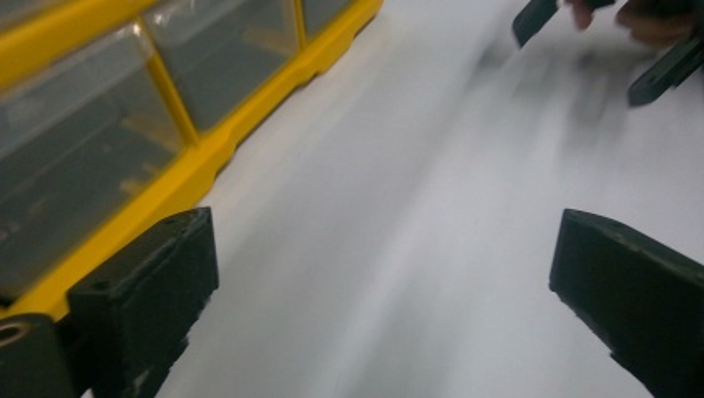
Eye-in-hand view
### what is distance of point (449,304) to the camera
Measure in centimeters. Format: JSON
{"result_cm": 19.0}

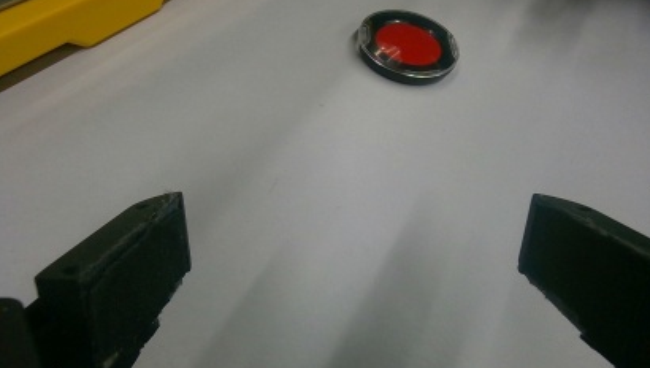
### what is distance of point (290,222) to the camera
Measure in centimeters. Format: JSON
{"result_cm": 14.5}

